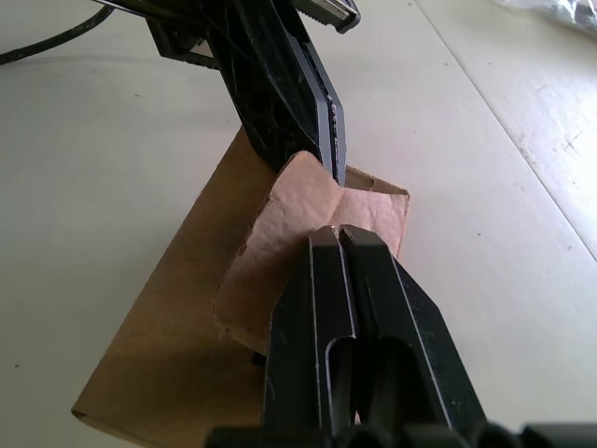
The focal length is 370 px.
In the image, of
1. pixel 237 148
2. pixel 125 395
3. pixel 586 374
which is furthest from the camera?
pixel 586 374

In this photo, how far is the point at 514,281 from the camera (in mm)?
191

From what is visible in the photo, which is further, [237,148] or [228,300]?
[237,148]

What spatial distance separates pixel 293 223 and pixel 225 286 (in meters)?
0.024

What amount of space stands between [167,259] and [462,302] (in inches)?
5.71

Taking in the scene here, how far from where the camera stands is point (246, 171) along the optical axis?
11.5 centimetres

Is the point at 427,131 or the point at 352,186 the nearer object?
the point at 352,186

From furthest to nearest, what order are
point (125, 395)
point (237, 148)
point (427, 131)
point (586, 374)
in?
point (427, 131)
point (586, 374)
point (237, 148)
point (125, 395)

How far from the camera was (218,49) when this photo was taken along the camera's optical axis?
0.375ft

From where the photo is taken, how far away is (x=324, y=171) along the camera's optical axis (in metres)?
0.105

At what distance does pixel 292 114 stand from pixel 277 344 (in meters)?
0.068

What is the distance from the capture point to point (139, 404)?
0.275 feet

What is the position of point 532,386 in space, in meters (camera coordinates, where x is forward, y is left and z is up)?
(0.163, -0.107, -0.075)

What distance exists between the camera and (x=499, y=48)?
301 mm

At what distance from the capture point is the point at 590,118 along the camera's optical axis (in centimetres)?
27.6

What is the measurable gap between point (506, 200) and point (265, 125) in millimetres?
176

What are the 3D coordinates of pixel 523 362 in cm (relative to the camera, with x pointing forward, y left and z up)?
(16.9, -10.7, -6.6)

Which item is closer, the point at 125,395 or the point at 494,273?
the point at 125,395

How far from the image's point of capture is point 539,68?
29.7cm

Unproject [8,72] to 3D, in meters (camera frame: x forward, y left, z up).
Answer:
(0.186, 0.151, 0.079)

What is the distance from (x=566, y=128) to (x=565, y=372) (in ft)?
0.607

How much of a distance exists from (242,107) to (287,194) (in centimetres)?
3.8

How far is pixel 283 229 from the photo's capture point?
0.094 m
